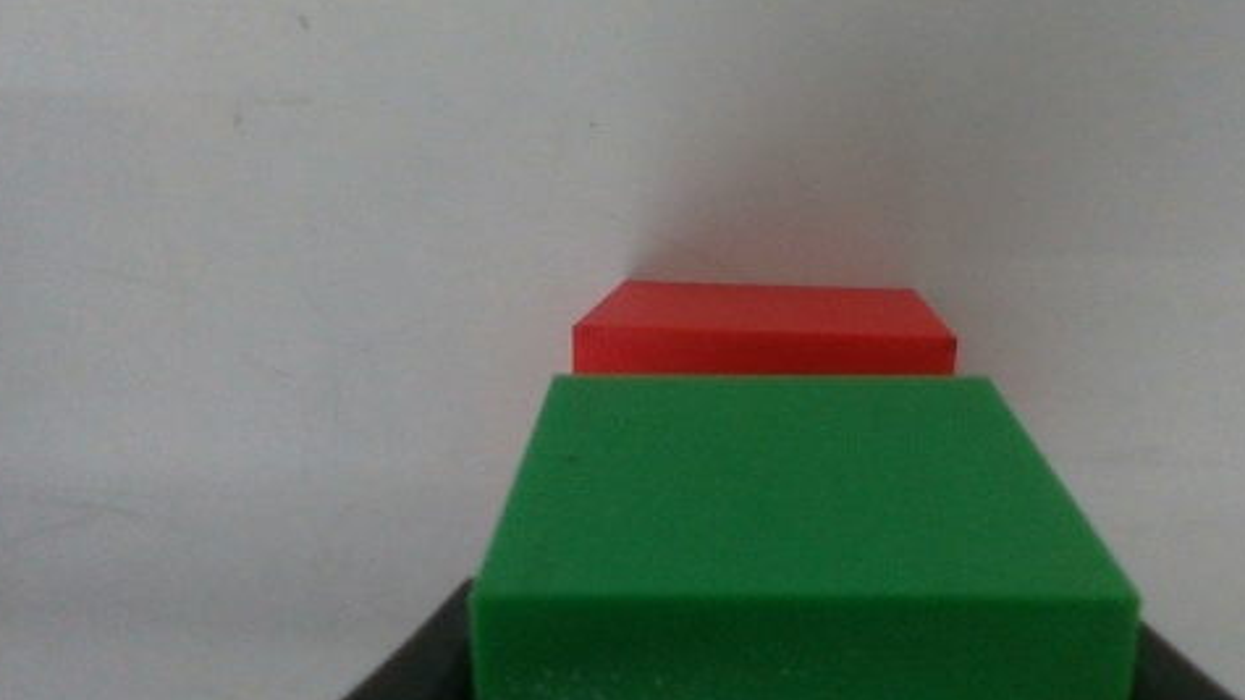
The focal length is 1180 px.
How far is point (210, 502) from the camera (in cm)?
21.0
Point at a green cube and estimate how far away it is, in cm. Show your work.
Location: (805, 604)
Edge pixels: (473, 604), (1136, 604)
Size in the image = 1136 - 473 = 663 px
Physical size: about 5.5 cm
Distance from the camera = focal length * physical size / size in the image = 1180 * 5.5 / 663 = 9.8 cm
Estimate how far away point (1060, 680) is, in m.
0.10
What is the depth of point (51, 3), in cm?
19.3
